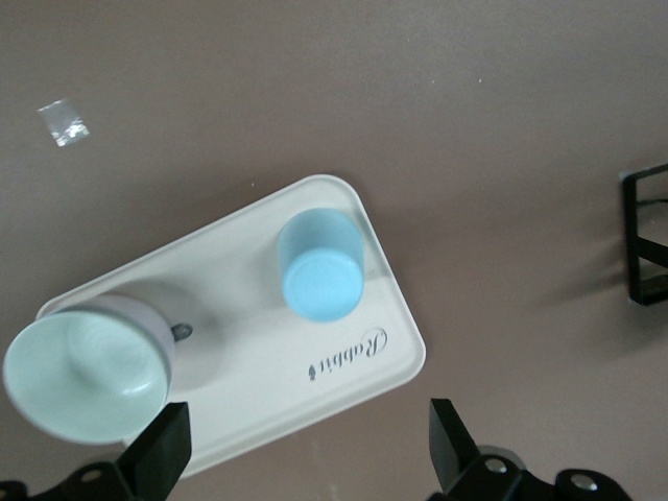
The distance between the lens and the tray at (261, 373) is 390 mm.
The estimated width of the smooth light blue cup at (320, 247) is 57 mm.
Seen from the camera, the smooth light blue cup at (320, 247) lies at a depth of 271 mm.
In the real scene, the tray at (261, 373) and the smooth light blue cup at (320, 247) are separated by 179 mm, point to point.
